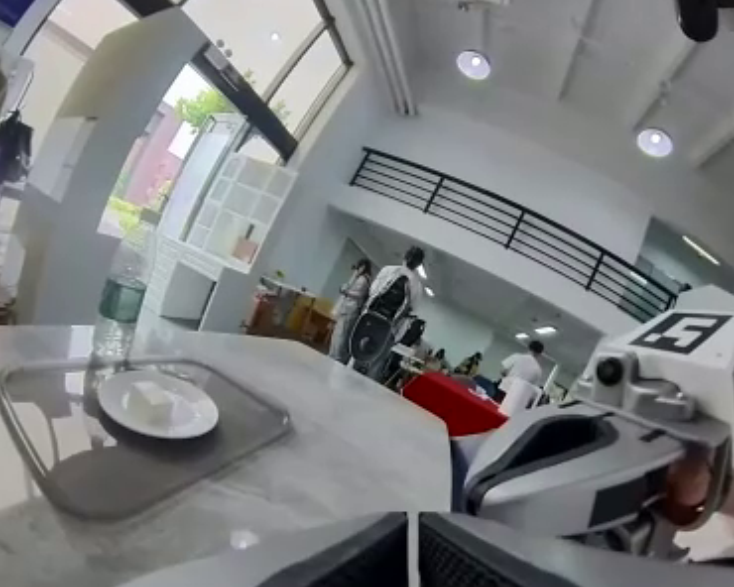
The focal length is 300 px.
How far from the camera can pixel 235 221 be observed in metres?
3.281

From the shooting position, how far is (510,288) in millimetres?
4944

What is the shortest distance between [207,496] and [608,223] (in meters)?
6.131

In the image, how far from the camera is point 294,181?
10.347ft

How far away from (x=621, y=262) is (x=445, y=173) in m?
3.465

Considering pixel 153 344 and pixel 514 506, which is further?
pixel 153 344

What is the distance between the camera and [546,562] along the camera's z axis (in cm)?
4.8

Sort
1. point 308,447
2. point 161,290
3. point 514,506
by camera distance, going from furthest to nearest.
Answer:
point 161,290 → point 308,447 → point 514,506

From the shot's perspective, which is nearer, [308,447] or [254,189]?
[308,447]

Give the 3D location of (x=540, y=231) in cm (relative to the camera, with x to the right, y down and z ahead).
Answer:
(285.2, -116.4, 459.7)

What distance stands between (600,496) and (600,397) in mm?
82

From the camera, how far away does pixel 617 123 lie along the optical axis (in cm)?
432.5

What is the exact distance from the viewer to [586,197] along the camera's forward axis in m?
4.502

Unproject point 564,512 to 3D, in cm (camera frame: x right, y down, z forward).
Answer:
(7.7, 8.3, 8.0)

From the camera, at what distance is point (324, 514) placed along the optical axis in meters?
0.284

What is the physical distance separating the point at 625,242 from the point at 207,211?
20.689ft

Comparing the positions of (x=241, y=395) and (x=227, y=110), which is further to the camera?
(x=227, y=110)

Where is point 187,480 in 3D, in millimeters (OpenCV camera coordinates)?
(-192, 179, 248)

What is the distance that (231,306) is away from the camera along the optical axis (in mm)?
2962

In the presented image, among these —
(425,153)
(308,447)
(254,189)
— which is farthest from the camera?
(425,153)

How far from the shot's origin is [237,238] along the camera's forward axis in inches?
128.26

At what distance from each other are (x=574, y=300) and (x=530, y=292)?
768 mm

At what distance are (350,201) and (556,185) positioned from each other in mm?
3664
